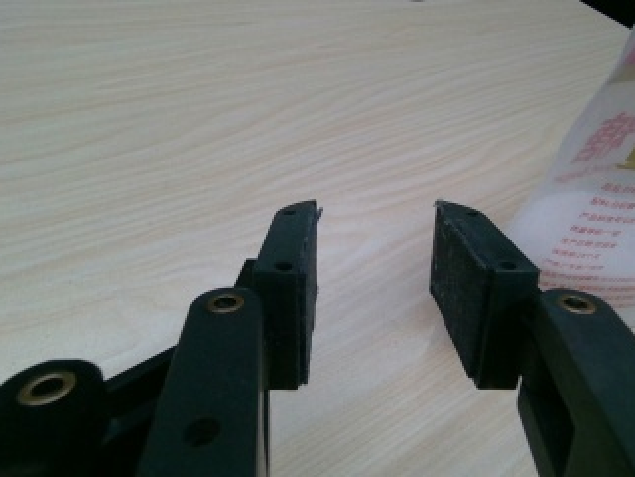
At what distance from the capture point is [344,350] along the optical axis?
0.652ft

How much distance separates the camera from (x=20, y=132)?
10.36 inches

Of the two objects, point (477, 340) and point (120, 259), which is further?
point (120, 259)

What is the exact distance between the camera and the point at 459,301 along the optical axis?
93mm

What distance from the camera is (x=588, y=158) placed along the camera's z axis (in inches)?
4.63

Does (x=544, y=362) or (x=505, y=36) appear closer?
(x=544, y=362)

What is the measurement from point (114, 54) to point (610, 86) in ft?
1.077

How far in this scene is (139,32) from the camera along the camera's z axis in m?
0.348

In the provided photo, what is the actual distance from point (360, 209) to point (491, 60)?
253 mm

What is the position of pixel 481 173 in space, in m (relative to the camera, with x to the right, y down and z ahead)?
(0.114, -0.045, 0.291)

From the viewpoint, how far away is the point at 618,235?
134 mm

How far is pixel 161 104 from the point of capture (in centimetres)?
29.5

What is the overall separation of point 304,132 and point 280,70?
0.252 ft

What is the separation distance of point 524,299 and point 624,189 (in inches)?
2.82

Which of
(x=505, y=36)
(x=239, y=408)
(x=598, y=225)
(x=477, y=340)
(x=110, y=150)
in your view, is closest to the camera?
(x=239, y=408)

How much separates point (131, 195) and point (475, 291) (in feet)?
0.687

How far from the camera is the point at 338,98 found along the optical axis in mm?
326

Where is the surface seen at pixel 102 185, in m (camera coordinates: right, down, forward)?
(-0.118, -0.029, 0.245)

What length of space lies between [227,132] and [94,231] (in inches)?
4.11

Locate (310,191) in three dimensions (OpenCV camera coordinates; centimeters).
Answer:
(-0.4, -2.8, 26.0)

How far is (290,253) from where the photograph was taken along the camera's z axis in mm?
87

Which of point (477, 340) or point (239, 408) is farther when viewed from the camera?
point (477, 340)

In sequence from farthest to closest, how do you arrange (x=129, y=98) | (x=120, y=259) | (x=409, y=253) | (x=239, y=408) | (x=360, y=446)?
(x=129, y=98) > (x=409, y=253) > (x=120, y=259) > (x=360, y=446) > (x=239, y=408)
